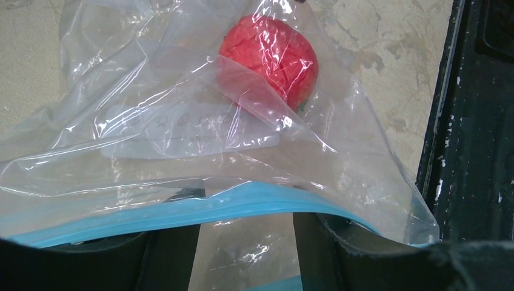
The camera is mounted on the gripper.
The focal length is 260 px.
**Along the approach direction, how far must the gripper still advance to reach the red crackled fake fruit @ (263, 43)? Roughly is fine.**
about 7cm

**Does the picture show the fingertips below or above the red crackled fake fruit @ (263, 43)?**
below

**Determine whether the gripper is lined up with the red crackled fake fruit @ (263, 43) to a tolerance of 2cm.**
no

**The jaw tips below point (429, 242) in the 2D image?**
no

